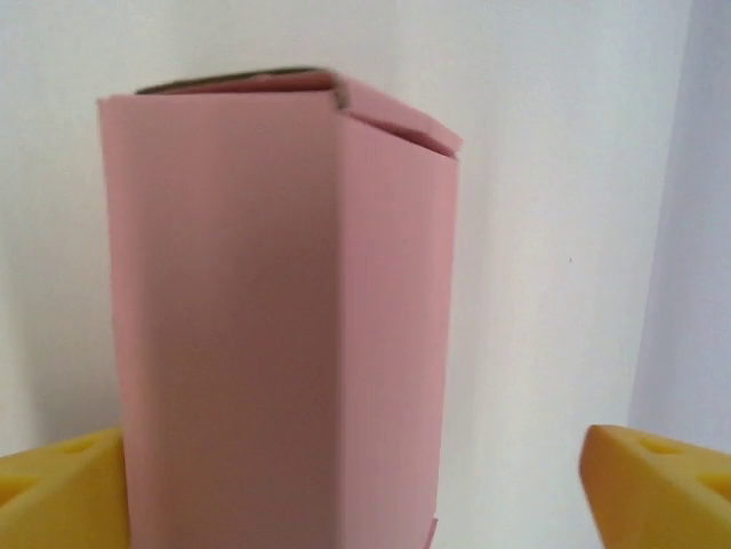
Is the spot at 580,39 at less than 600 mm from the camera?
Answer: yes
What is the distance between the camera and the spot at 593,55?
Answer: The range from the camera to the spot at 593,55 is 275 mm.
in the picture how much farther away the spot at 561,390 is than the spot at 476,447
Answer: Relative to the spot at 476,447, the spot at 561,390 is further back by 66 mm.
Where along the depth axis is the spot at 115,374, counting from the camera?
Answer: The scene depth at the spot at 115,374 is 124 mm.
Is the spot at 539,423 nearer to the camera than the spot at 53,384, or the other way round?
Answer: Of the spot at 53,384 and the spot at 539,423, the lower depth value goes to the spot at 53,384.
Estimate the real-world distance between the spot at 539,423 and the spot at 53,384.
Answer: distance from the spot at 539,423 to the spot at 53,384 is roughly 295 mm
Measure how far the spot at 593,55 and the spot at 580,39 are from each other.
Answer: The segment joining the spot at 593,55 and the spot at 580,39 has a length of 19 mm.
